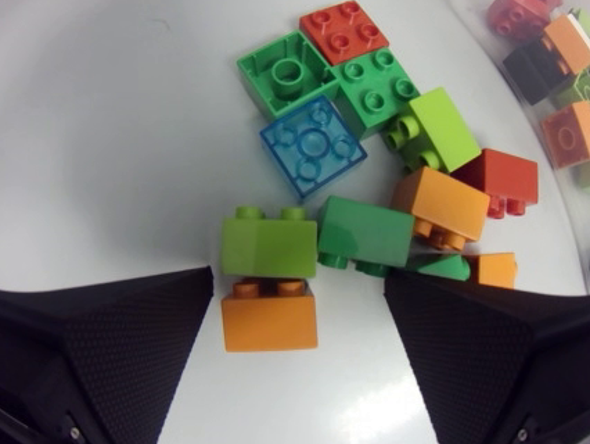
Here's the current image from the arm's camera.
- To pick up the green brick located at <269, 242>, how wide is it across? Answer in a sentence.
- For the green brick located at <269, 242>, the width is 0.7in.
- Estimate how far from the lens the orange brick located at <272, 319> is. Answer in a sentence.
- From where the picture was taken, the orange brick located at <272, 319> is about 3.8in away.
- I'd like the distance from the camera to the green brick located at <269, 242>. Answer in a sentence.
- The camera is separated from the green brick located at <269, 242> by 4.0in.
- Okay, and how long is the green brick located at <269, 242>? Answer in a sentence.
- Judging from the image, the green brick located at <269, 242> is about 1.2in long.
